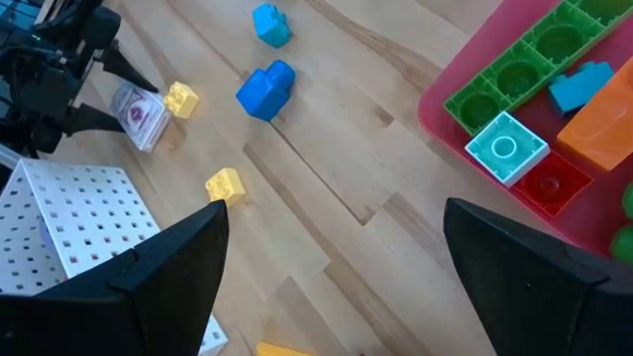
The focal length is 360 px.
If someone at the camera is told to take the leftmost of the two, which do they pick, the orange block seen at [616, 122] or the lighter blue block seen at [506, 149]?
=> The lighter blue block.
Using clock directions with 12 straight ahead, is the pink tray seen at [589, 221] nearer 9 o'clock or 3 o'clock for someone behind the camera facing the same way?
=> 3 o'clock.
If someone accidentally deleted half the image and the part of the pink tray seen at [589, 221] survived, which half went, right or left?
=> Left.
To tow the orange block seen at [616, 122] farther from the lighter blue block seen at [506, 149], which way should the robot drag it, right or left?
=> Right.
